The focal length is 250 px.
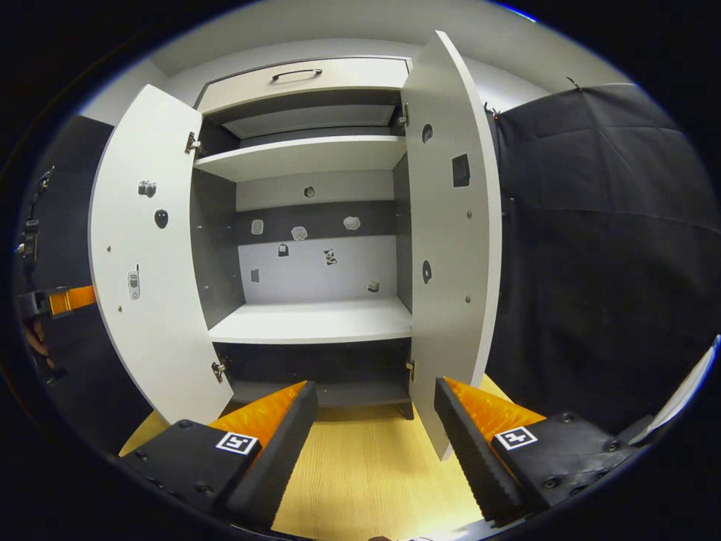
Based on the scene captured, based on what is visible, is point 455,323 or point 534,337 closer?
point 455,323

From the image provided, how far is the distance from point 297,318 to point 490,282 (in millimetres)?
482

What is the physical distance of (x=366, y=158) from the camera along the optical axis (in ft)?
1.815

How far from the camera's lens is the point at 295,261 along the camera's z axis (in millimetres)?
699

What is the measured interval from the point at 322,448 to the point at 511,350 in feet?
3.096

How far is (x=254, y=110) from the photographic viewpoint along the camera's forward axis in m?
0.437

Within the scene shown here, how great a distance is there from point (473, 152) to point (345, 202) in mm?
520

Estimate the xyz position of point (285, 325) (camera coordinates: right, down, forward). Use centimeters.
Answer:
(-17.4, 14.4, 52.5)

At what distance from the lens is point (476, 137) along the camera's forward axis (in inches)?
6.82

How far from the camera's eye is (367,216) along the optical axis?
68.4cm

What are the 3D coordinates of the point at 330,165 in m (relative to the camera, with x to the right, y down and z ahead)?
(-0.086, -0.325, 0.597)

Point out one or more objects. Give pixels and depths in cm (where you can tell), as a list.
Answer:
- black handle (294, 74)
- floor (363, 465)
- shoe cabinet (311, 322): 54.4 cm

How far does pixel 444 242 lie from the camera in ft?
0.944

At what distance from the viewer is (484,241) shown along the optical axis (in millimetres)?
194

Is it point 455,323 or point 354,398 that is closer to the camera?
point 455,323

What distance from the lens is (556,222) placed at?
67.7cm

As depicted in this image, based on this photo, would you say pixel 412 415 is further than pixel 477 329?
Yes

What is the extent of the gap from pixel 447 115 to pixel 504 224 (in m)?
0.937
